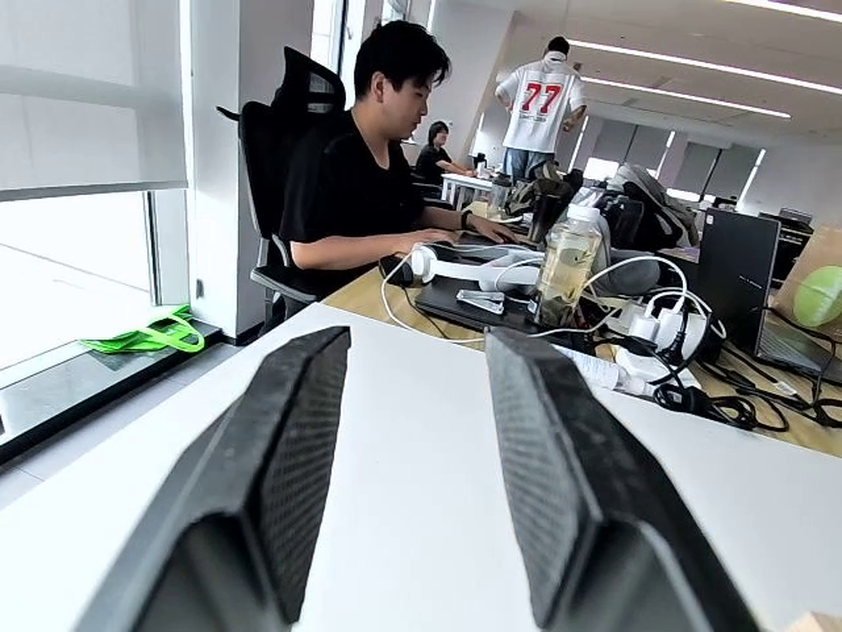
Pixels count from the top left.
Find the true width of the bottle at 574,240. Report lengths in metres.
About 0.069 m.
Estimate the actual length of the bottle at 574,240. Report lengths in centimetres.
About 17.8 cm.
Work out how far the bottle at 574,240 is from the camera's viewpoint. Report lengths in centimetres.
About 56.4 cm.
